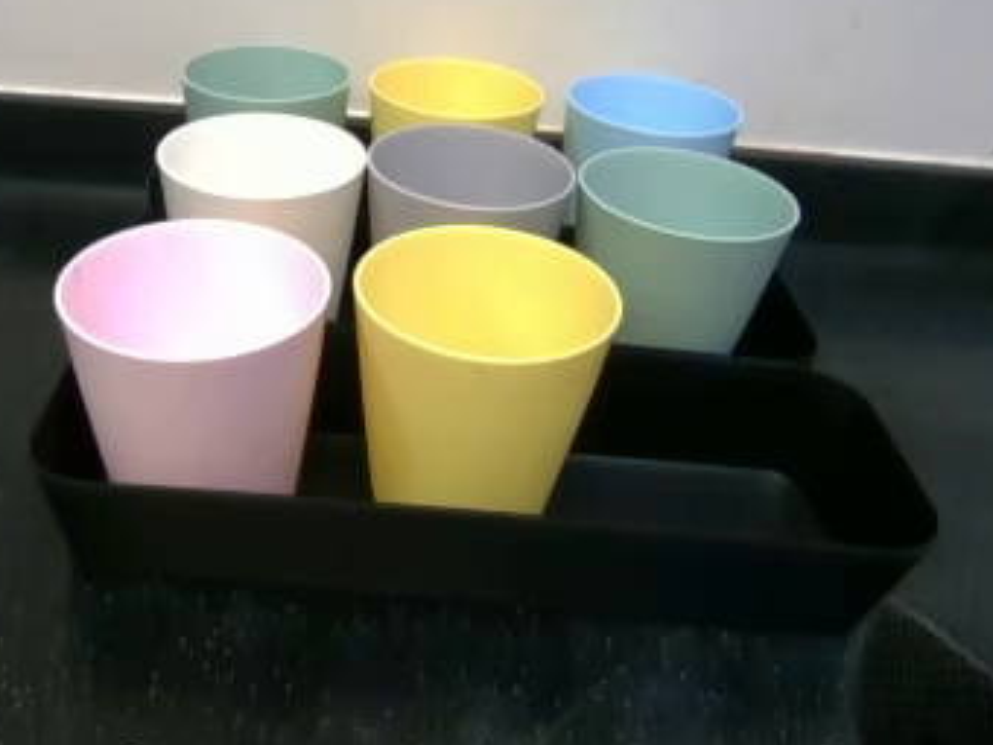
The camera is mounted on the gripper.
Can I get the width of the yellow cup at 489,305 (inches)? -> about 2.6 in
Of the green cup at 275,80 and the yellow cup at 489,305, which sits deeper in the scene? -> the green cup
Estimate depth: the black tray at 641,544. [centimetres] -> about 26.8 cm
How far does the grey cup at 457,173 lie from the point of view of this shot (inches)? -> about 14.6 in
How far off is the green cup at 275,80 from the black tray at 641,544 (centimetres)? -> about 27.3 cm
